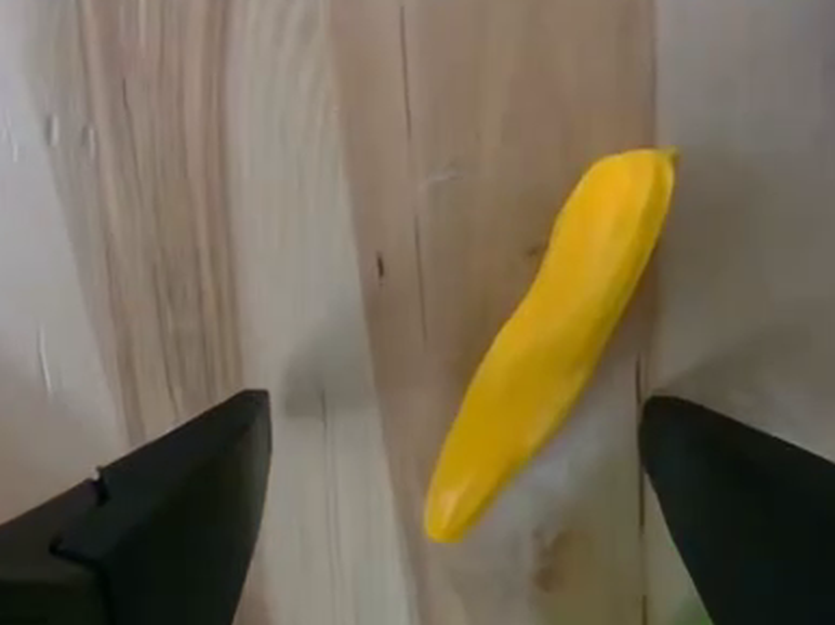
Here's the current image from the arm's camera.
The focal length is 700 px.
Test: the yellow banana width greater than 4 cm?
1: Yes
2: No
2: No
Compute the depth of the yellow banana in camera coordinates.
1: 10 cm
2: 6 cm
1: 10 cm
